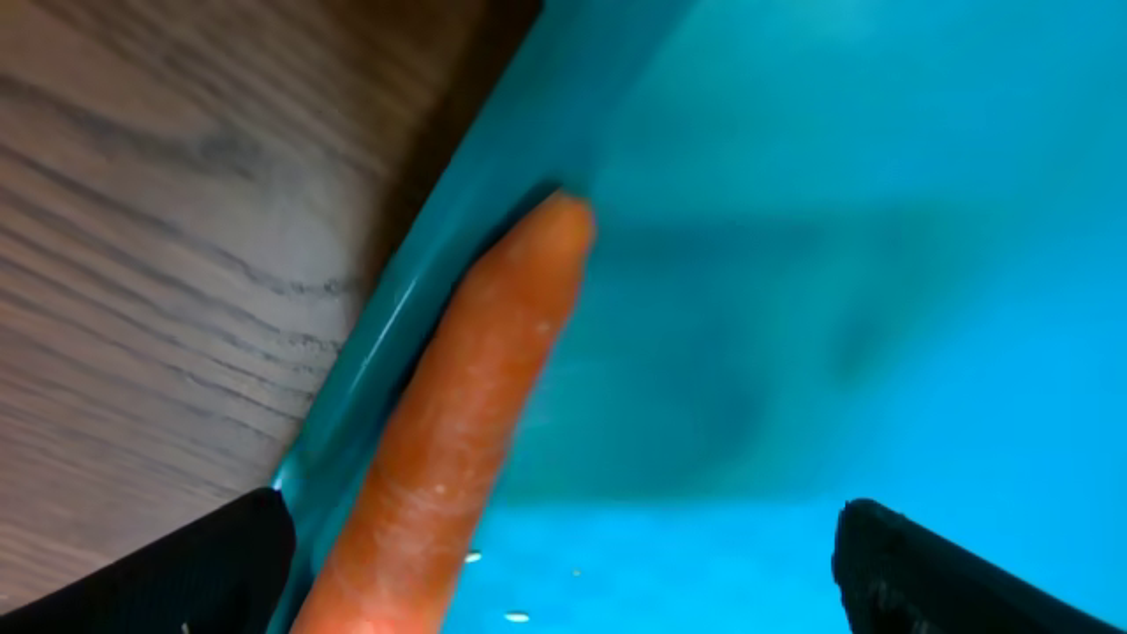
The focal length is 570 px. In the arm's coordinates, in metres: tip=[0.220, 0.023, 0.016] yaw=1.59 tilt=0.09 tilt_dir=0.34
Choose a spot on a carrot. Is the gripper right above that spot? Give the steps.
Carrot: pixel (384, 583)
Where the gripper would land: (557, 420)
Error right in the image ≈ -0.030 m
Error up in the image ≈ -0.014 m
Image right, in the arm's axes = (cos(yaw), sin(yaw)) = (cos(1.59), sin(1.59)) = (-0.019, 1.000)
Image up, in the arm's axes = (-sin(yaw), cos(yaw)) = (-1.000, -0.019)
Move = error right × image right + error up × image up = -0.030 × (-0.019, 1.000) + (-0.014) × (-1.000, -0.019) = (0.015, -0.030) m
New position = tip + move = (0.220, 0.023) + (0.015, -0.030) = (0.235, -0.007) m
Distance to move = √(0.015² + (-0.030)²) = 0.034 m
Lined up (within 0.02 m)? 0.034 ≥ 0.02, so no
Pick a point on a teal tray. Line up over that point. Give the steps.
Teal tray: pixel (842, 159)
Where the gripper would land: (557, 420)
Error right in the image ≈ 0.044 m
Error up in the image ≈ 0.053 m
Image right, in the arm's axes = (cos(yaw), sin(yaw)) = (cos(1.59), sin(1.59)) = (-0.019, 1.000)
Image up, in the arm's axes = (-sin(yaw), cos(yaw)) = (-1.000, -0.019)
Move = error right × image right + error up × image up = 0.044 × (-0.019, 1.000) + 0.053 × (-1.000, -0.019) = (-0.054, 0.043) m
New position = tip + move = (0.220, 0.023) + (-0.054, 0.043) = (0.166, 0.066) m
Distance to move = √((-0.054)² + 0.043²) = 0.069 m
Lined up before the move (within 0.02 m)? 0.069 ≥ 0.02, so no
